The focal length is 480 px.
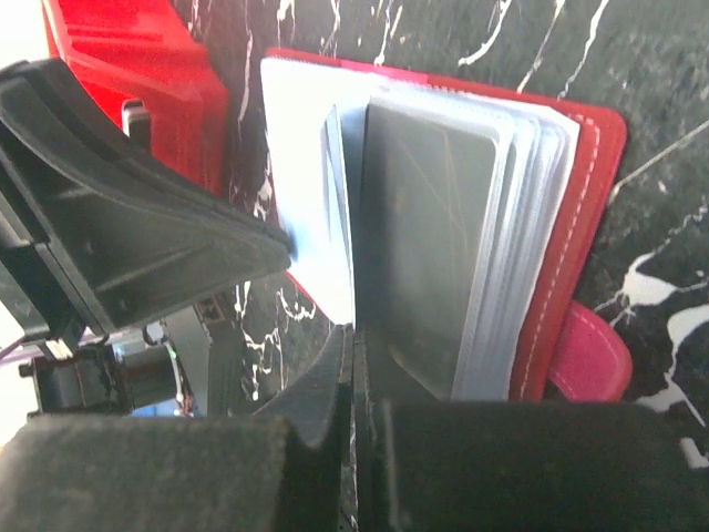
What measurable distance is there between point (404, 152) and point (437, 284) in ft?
0.12

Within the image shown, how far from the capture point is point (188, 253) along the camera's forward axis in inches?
7.93

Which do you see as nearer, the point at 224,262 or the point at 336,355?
the point at 336,355

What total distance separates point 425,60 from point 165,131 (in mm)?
168

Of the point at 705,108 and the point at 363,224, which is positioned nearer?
the point at 705,108

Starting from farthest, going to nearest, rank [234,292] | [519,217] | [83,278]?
[234,292]
[83,278]
[519,217]

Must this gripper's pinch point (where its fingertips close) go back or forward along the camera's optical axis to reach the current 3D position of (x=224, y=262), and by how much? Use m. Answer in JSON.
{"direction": "forward", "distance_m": 0.060}

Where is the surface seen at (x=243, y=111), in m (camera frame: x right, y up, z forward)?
(-0.060, 0.083, 0.261)

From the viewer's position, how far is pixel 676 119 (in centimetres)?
8.5

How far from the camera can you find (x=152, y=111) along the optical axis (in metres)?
0.25

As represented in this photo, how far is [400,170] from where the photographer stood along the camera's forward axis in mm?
129

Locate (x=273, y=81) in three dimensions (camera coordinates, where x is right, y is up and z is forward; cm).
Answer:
(-3.2, 7.3, 19.1)

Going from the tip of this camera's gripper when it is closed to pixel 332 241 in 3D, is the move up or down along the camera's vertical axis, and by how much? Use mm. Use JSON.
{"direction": "up", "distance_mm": 30}

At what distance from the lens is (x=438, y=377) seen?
131mm

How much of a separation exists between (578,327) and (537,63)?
6.0 centimetres

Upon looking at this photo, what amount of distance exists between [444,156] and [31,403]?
47.5cm

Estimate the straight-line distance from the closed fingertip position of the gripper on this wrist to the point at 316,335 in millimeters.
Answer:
86

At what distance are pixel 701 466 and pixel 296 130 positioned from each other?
0.530 ft

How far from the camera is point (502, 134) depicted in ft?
0.32

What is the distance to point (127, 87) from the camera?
239 millimetres

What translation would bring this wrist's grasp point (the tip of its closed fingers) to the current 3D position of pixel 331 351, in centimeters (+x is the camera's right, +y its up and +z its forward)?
(-0.6, 0.0, -3.4)

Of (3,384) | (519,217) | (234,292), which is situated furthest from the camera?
(3,384)

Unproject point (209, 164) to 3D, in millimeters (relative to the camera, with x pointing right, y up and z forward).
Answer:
(-85, 59, 283)

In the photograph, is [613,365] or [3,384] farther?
[3,384]

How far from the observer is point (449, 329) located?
123mm

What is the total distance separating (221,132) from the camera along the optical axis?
11.04 inches
